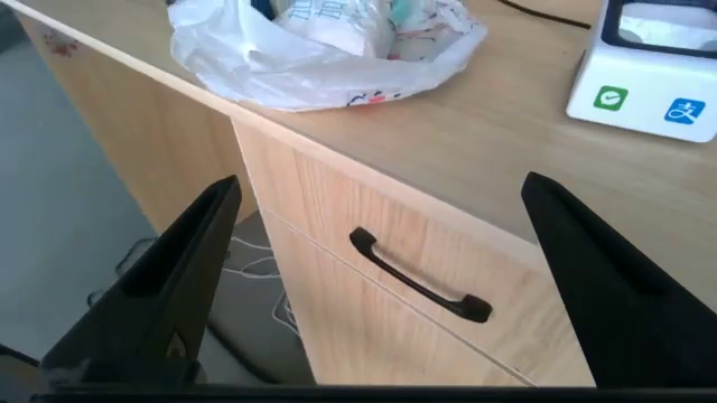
measured depth of the shopping bag at pixel x=325, y=50: 271 millimeters
closest between point x=456, y=63 and the barcode scanner at pixel x=649, y=67: The barcode scanner at pixel x=649, y=67
viewer distance to point x=472, y=170: 265 millimeters
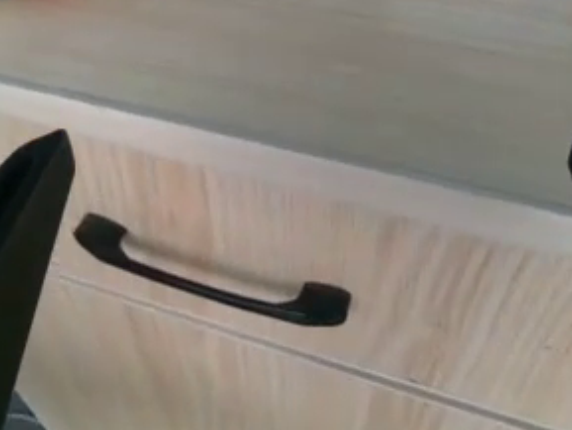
measured depth of point x=62, y=60: 253 millimeters
viewer distance to point x=561, y=226: 222 millimeters
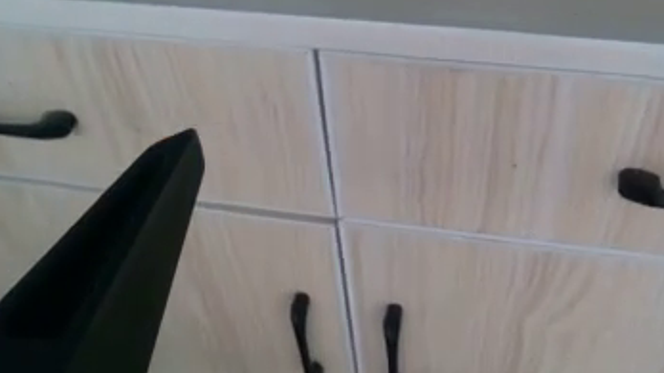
measured depth of point x=259, y=280: 456 millimeters
viewer distance to point x=418, y=320: 454 millimeters
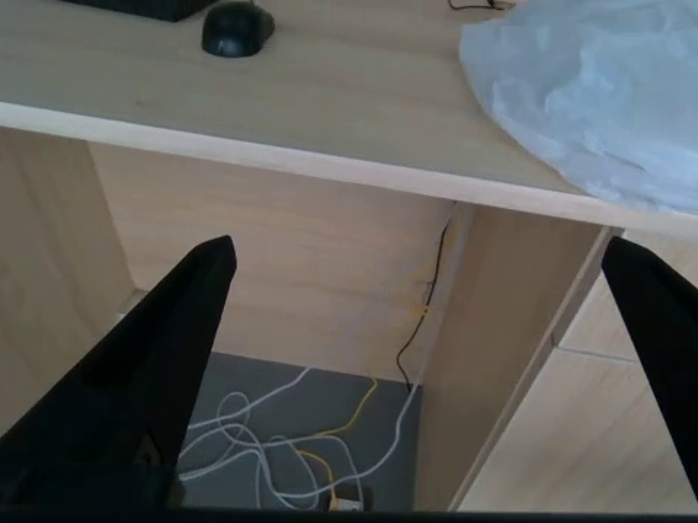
measured depth of the bag at pixel x=665, y=95: 255 millimeters
viewer distance to point x=620, y=448: 468 millimeters
